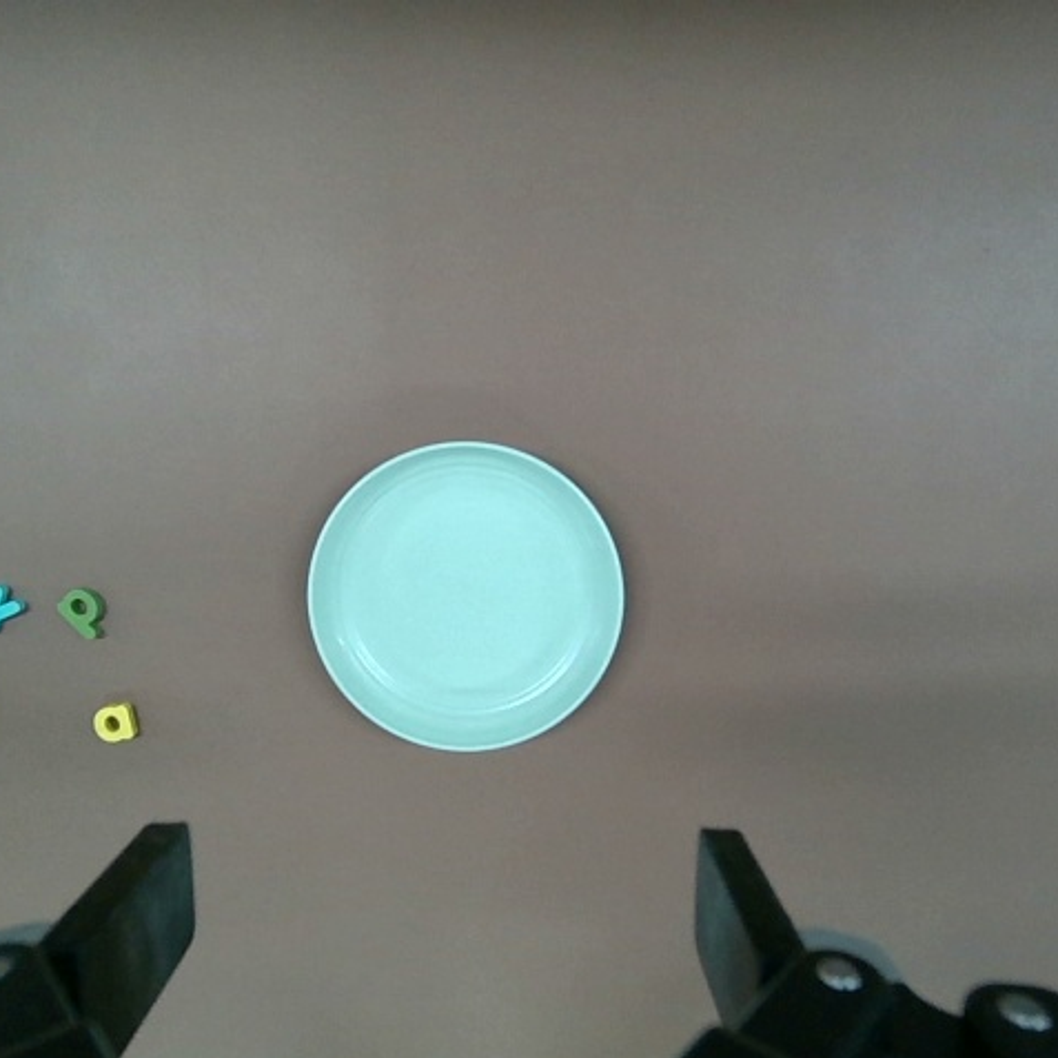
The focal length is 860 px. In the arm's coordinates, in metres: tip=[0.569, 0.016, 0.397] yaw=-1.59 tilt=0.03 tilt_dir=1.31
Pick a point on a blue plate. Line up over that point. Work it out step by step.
Blue plate: pixel (466, 566)
Where the gripper would land: (503, 561)
Gap right in the picture ≈ -0.023 m
Gap up in the picture ≈ -0.003 m
Picture right, in the arm's axes = (cos(yaw), sin(yaw)) = (cos(-1.59), sin(-1.59)) = (-0.019, -1.000)
Picture up, in the arm's axes = (-sin(yaw), cos(yaw)) = (1.000, -0.019)
Move = gap right × picture right + gap up × picture up = -0.023 × (-0.019, -1.000) + (-0.003) × (1.000, -0.019) = (-0.003, 0.023) m
Goal = tip + move = (0.569, 0.016) + (-0.003, 0.023) = (0.566, 0.039) m
Length of the move = √((-0.003)² + 0.023²) = 0.023 m
Lined up to begin with (within 0.02 m)? 0.023 ≥ 0.02, so no
